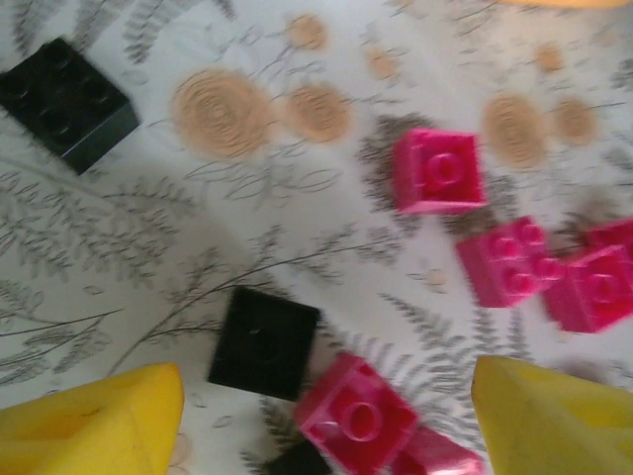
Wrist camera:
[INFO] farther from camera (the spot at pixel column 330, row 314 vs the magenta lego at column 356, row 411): The spot at pixel column 330, row 314.
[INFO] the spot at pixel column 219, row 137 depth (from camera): 158 mm.
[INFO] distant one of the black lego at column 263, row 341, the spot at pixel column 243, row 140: The spot at pixel column 243, row 140.
